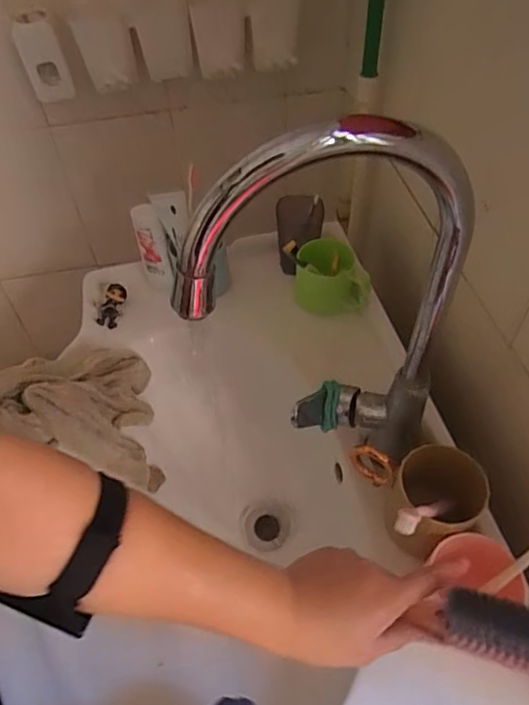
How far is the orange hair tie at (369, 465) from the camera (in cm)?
54.7
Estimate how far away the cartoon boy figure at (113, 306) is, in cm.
76.7
